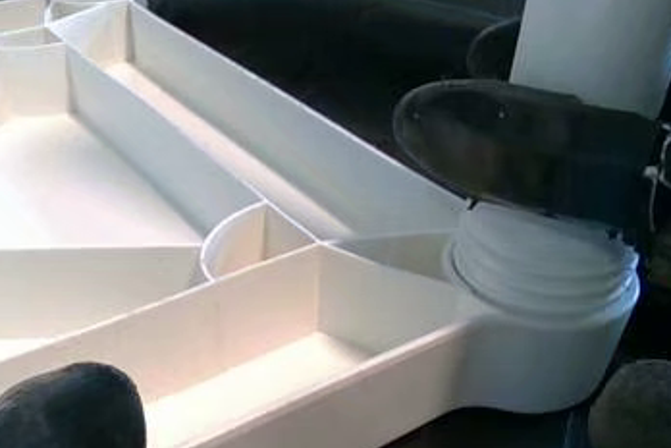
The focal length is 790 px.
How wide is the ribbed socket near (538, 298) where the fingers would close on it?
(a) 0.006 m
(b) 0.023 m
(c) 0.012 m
(b) 0.023 m
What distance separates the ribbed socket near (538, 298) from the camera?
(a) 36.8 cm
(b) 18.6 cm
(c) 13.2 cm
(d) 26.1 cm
(b) 18.6 cm
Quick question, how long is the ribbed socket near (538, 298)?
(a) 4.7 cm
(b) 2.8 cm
(a) 4.7 cm
